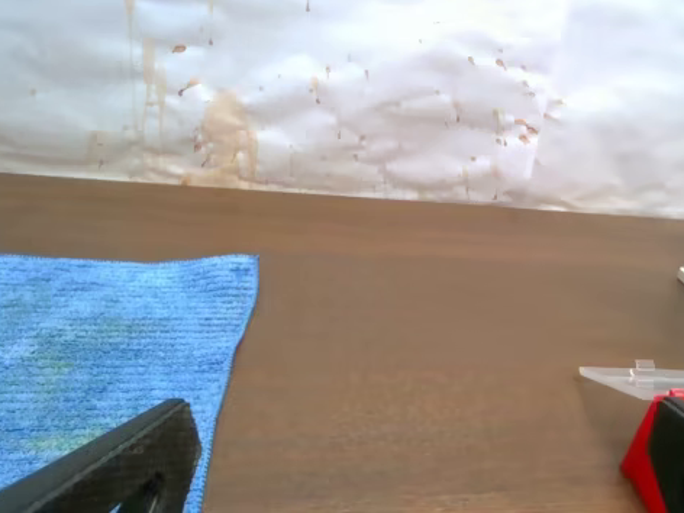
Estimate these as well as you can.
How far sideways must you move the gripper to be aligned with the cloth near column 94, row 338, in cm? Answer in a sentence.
Centering the tool tip on the cloth near column 94, row 338 calls for a sideways translation of 23.5 centimeters left.
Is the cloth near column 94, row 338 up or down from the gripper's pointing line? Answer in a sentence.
To aim directly at the cloth near column 94, row 338, the end effector must shift, in its own frame, down.
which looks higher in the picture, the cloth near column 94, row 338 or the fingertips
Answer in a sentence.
The cloth near column 94, row 338 is higher in the picture.
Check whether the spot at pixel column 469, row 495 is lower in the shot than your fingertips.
Yes.
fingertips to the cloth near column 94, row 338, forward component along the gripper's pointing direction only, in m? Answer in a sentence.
The fingertips would come level with the cloth near column 94, row 338 after a forward move of 0.182 meters.
